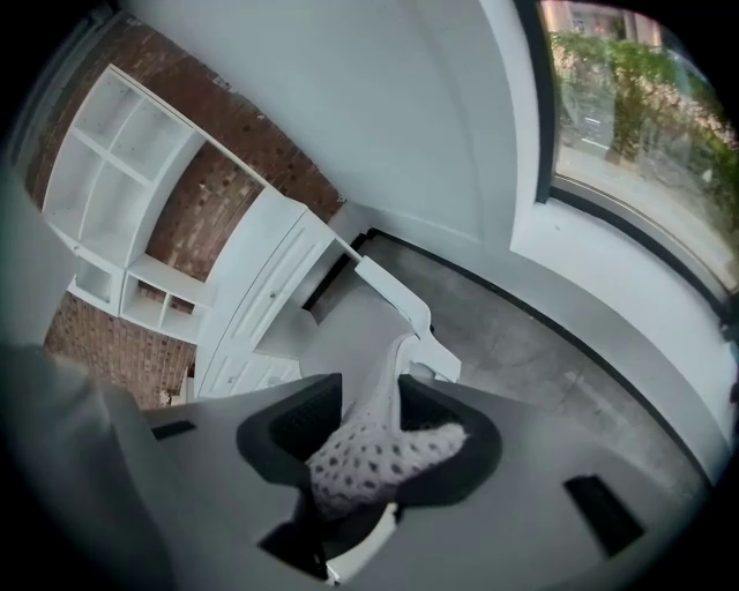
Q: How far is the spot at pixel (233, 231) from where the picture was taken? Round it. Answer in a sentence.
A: It's about 80 cm away.
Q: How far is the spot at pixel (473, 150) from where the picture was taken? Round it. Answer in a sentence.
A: It's about 28 cm away.
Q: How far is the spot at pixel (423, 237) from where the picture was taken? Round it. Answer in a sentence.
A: It's about 86 cm away.
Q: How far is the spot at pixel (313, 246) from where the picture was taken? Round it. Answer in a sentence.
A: It's about 57 cm away.
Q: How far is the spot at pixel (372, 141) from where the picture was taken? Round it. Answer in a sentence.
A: It's about 46 cm away.
